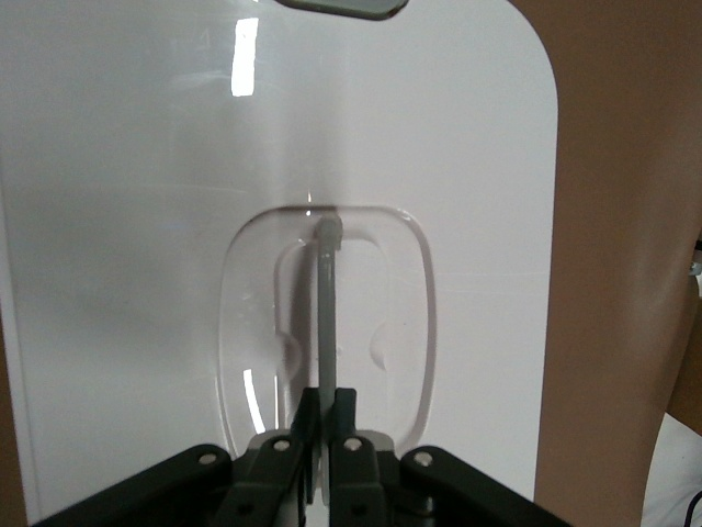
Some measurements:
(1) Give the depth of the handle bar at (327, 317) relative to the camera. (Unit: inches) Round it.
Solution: around 6 in
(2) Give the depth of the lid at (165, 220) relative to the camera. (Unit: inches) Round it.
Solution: around 7 in
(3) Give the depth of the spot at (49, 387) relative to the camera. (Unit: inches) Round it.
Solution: around 7 in
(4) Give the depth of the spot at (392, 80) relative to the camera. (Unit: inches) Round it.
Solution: around 7 in
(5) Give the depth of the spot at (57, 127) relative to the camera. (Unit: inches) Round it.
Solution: around 7 in
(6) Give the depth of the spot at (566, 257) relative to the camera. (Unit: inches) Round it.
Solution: around 17 in
